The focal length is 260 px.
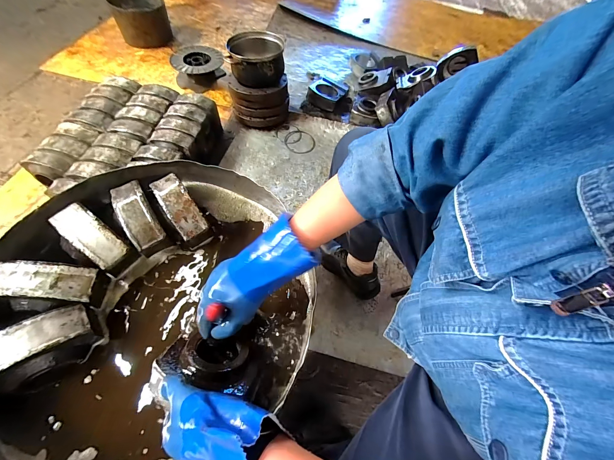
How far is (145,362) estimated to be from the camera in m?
0.468

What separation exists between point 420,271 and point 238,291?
275 mm

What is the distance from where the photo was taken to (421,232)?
0.489 metres

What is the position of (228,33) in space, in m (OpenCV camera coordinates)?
(-0.497, -1.241, 1.664)

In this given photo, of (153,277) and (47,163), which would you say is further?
(47,163)

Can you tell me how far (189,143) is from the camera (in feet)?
3.175

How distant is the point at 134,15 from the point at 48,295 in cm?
154.8

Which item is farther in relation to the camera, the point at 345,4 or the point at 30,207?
the point at 345,4

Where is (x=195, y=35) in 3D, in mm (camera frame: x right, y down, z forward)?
(-693, -1215, 1646)

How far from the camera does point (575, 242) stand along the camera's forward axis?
17.4 centimetres

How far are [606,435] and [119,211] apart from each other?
27.11 inches

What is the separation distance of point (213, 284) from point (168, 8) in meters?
2.243

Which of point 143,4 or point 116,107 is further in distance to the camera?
point 143,4

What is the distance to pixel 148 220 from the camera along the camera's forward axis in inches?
20.89

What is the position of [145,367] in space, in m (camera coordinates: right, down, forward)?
(-0.284, 0.241, 0.464)

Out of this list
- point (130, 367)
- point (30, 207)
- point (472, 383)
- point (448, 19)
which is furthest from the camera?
point (448, 19)

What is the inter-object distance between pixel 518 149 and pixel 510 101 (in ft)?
0.124

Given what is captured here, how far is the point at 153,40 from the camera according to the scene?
1538 millimetres

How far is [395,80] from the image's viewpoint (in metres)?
1.404

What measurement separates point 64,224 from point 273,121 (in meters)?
0.894

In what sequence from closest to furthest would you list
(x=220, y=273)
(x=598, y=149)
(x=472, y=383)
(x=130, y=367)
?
(x=598, y=149) → (x=472, y=383) → (x=220, y=273) → (x=130, y=367)

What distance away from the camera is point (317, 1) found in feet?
6.676

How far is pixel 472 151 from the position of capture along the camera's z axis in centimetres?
23.7
